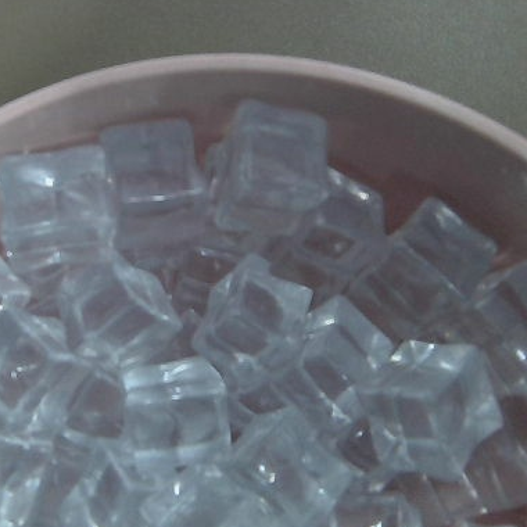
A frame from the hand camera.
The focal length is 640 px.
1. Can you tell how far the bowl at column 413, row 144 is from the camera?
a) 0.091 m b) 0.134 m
b) 0.134 m
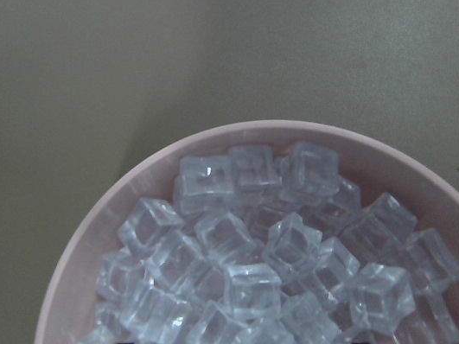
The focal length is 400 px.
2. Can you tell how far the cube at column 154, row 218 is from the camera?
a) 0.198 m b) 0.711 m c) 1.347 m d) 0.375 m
a) 0.198 m
